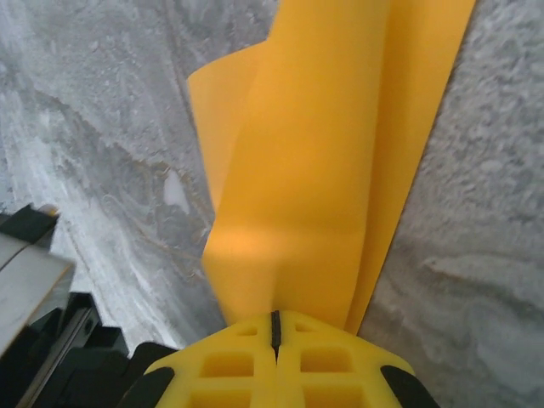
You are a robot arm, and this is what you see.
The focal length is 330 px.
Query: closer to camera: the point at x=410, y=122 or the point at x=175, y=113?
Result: The point at x=410, y=122.
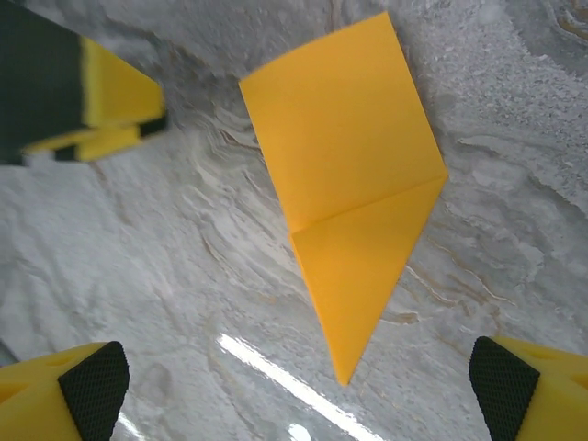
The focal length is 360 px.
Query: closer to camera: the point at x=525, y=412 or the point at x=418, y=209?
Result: The point at x=525, y=412.
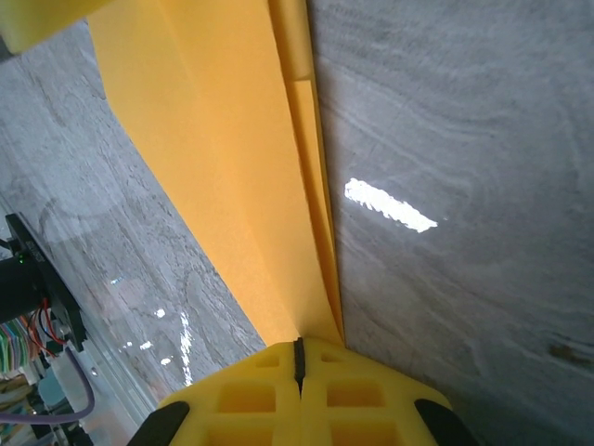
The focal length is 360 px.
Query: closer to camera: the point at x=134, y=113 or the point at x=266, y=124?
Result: The point at x=266, y=124.
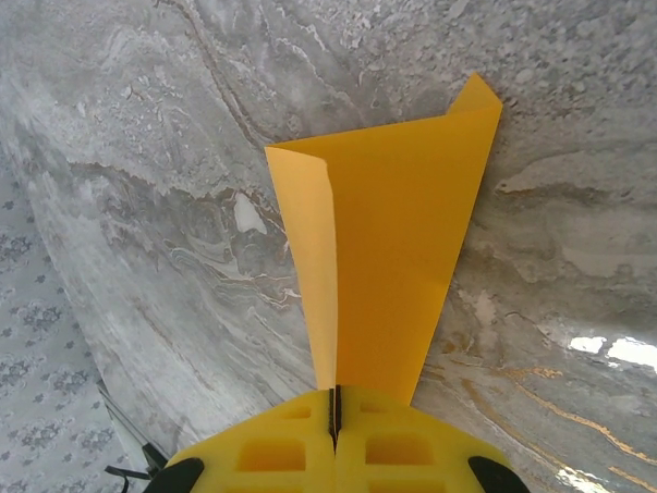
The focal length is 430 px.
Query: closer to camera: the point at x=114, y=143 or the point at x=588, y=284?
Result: The point at x=588, y=284.
